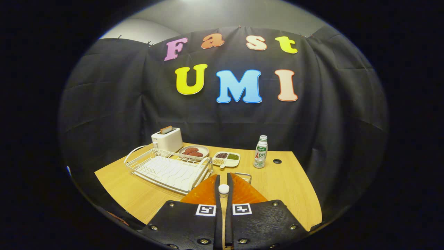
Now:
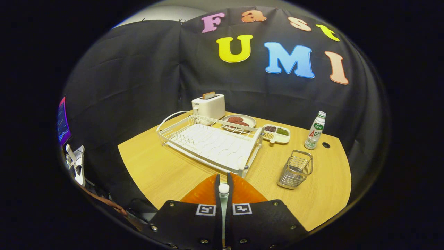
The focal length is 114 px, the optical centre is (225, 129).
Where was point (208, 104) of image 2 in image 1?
[165, 138]
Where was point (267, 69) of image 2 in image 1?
[218, 100]
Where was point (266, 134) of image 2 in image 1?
[217, 161]
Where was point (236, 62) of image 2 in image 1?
[191, 94]
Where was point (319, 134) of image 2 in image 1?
[263, 154]
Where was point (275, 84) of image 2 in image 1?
[226, 113]
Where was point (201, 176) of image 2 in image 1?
[165, 196]
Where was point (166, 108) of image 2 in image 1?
[131, 140]
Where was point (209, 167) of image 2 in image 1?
[170, 190]
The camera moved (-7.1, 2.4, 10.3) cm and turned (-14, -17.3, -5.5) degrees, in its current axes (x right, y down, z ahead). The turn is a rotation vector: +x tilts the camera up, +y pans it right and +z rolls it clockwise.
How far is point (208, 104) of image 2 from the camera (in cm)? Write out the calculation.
Same point in image 1: (165, 138)
Lens distortion: too large to triangulate
Depth by eye ≈ 57.9 cm
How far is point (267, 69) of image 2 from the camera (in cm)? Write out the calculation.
Same point in image 1: (218, 100)
Lens distortion: too large to triangulate
Depth by eye ≈ 64.9 cm
